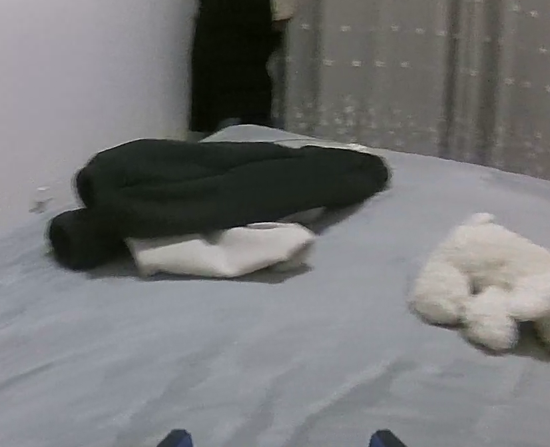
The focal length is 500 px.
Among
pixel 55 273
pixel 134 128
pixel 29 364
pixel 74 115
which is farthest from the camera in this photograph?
pixel 134 128

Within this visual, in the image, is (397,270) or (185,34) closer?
(397,270)

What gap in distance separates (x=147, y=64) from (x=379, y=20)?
1.10 meters

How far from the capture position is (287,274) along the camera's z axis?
707 millimetres

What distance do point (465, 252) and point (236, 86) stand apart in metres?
1.96

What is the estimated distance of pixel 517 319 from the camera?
0.53 m

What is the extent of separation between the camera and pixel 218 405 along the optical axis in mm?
438

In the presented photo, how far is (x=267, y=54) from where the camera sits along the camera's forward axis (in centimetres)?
246.5

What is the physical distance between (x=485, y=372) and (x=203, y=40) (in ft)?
7.19

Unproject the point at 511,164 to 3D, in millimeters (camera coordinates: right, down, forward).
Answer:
(1140, -331, 2242)

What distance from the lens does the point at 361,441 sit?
393mm

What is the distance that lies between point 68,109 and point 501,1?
6.299 feet

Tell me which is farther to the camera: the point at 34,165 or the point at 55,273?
the point at 34,165

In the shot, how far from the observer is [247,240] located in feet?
2.36

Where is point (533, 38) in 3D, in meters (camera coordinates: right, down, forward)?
(1.199, -0.939, 2.033)

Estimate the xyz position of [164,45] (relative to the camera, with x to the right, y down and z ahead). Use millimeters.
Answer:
(-499, -839, 2174)

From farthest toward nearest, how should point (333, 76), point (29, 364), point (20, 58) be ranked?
1. point (333, 76)
2. point (20, 58)
3. point (29, 364)

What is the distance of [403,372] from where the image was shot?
491 mm

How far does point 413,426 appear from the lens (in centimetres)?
41.2

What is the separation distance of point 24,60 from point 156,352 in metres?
1.41

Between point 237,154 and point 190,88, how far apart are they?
1.72 metres

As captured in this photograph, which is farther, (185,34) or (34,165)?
(185,34)

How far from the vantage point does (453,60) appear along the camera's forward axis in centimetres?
220.0
